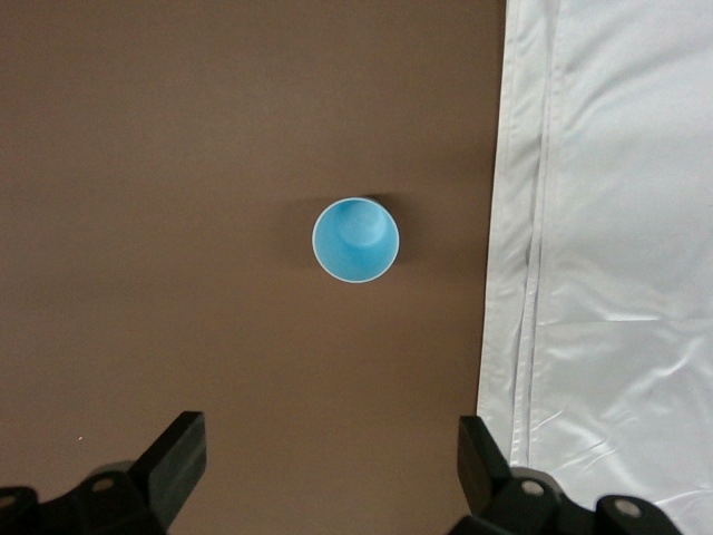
Of the blue cup at <354, 240> and the surface at <469, 49>, the one in front from the camera's view is the surface at <469, 49>.
By my estimate, the surface at <490, 370> is 49 cm from the camera.
Seen from the camera, the surface at <124, 158> lies at a depth of 46 cm.
The surface at <118, 74> has a depth from the camera of 43 cm.
